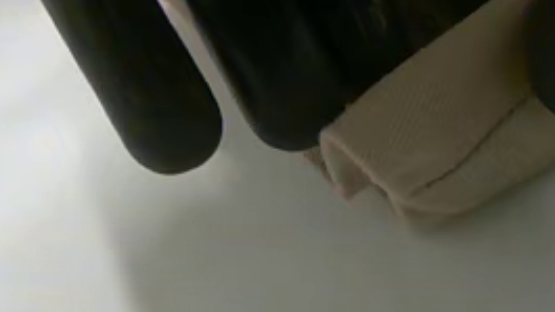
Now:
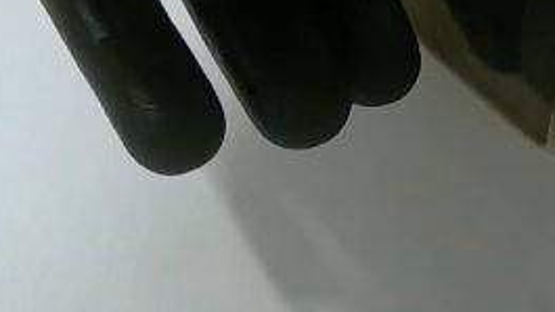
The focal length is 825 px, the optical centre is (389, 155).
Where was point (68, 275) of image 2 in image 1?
out of view
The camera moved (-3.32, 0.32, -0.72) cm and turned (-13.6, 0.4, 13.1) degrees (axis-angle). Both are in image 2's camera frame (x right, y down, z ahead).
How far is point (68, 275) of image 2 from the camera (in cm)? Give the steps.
Same point in image 1: out of view, so can't triangulate
Depth by eye ≈ 18.7 cm
